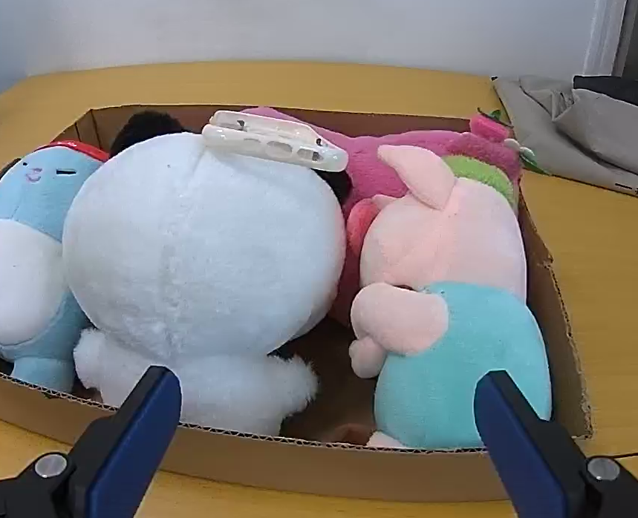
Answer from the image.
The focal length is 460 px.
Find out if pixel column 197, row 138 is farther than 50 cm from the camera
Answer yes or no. No
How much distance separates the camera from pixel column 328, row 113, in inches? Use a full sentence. The camera is separated from pixel column 328, row 113 by 17.2 in.
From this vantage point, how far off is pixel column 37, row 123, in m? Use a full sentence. Relative to the camera, pixel column 37, row 123 sits at a depth of 0.662 m.
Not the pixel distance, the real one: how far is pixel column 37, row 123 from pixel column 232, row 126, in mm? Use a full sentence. The vector from pixel column 37, row 123 to pixel column 232, row 126 has a length of 640 mm.
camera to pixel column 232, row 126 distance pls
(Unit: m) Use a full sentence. From where the picture was taken, pixel column 232, row 126 is about 0.229 m away.
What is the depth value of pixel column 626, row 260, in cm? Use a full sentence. The camera sees pixel column 626, row 260 at a depth of 40.4 cm.
